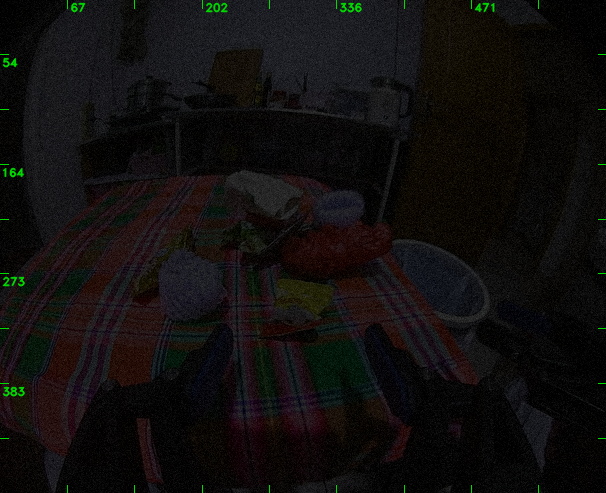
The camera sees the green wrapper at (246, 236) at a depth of 25.5 centimeters.
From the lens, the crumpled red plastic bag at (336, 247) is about 23.6 centimeters away.
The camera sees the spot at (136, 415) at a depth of 5.7 centimeters.
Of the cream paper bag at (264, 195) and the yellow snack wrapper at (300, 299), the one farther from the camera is the cream paper bag.
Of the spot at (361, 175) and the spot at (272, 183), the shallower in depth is the spot at (272, 183).
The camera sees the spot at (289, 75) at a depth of 102.7 centimeters.
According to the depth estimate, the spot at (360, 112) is 97.1 centimeters from the camera.
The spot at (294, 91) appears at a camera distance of 108.5 centimeters.
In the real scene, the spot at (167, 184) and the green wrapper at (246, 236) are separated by 38.5 centimeters, point to point.
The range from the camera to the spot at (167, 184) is 47.9 centimeters.
